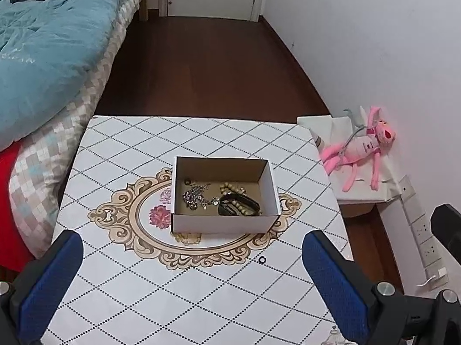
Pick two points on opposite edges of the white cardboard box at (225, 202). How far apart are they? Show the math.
True span ≈ 13.7 cm
Edge pixels: (224, 233), (227, 158)
Apparent span = √((227 - 224)² + (233 - 158)²) = 75 px
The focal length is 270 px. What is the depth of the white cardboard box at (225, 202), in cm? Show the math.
Distance = focal length × true span / apparent span = 270 × 13.7 / 75 = 49.3 cm
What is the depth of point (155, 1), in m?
2.07
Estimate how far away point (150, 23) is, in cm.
209.0
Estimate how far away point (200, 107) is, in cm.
137.6
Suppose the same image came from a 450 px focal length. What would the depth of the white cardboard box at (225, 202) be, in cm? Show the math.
Distance = focal length × true span / apparent span = 450 × 13.7 / 75 = 82.2 cm
